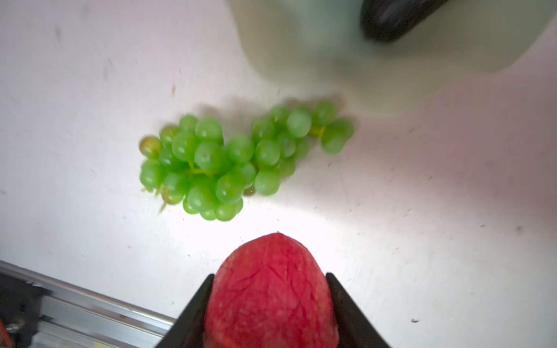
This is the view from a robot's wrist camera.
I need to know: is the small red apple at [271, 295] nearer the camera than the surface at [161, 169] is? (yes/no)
Yes.
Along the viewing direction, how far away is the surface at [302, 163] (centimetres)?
The depth is 18.5 centimetres.
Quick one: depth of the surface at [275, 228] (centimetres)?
19.3 centimetres from the camera.
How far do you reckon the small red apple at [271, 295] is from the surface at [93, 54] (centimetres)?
Roughly 25.5 centimetres.
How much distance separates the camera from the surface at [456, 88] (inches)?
6.6 inches, roughly.
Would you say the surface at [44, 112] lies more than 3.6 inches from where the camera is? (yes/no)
Yes.
